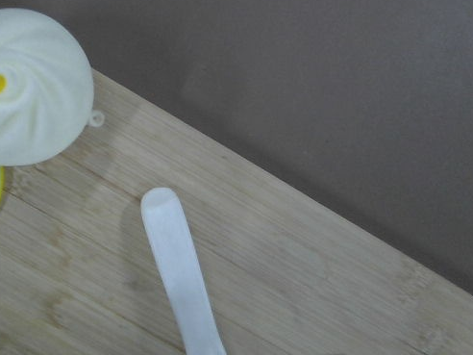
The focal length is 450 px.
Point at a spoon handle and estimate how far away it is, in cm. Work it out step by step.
Position in the image: (164, 219)
Endpoints: (163, 279), (199, 268)
Size in the image = sqrt((199 - 163)^2 + (279 - 268)^2) = 38 px
Real size: about 1.5 cm
Depth = focal length * real size / size in the image = 450 * 1.5 / 38 = 17.8 cm
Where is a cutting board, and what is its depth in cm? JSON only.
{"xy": [58, 277], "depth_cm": 19.1}
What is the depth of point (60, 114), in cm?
15.7
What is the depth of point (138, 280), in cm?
19.3
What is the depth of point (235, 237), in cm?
19.4
